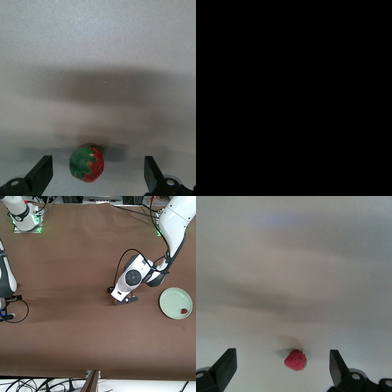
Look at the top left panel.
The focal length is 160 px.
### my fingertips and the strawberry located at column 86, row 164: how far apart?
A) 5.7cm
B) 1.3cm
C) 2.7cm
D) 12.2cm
C

